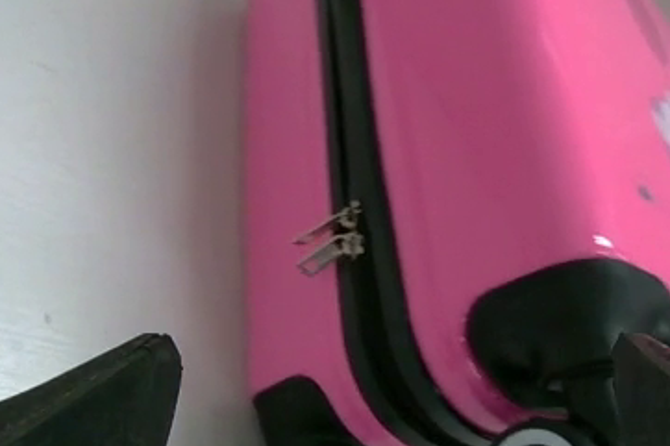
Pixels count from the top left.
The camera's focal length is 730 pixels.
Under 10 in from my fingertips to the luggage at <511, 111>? yes
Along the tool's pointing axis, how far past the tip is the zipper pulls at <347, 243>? ~16.1 cm
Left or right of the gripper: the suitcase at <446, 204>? right
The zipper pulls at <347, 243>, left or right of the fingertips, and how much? left by 3.2 cm
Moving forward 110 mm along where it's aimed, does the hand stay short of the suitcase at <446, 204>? yes
